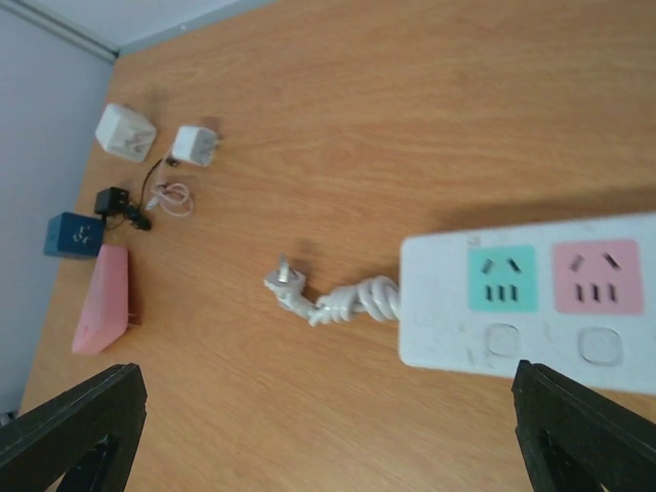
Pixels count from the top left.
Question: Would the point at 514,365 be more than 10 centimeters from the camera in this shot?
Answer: yes

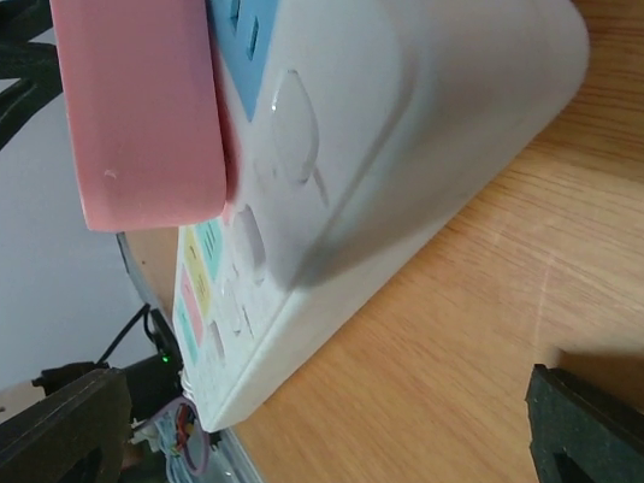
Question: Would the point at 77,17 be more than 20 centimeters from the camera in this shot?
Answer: no

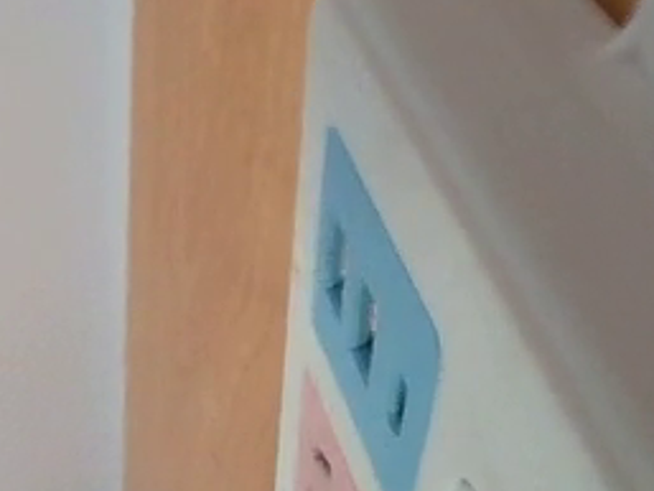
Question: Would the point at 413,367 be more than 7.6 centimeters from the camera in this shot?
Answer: yes

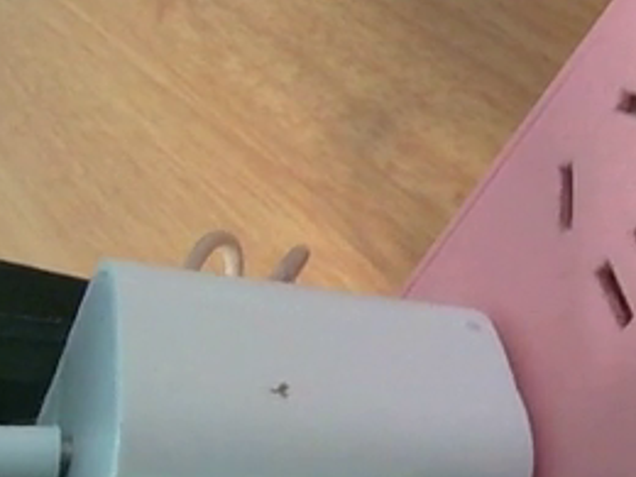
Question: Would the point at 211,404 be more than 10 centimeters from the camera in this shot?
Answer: no

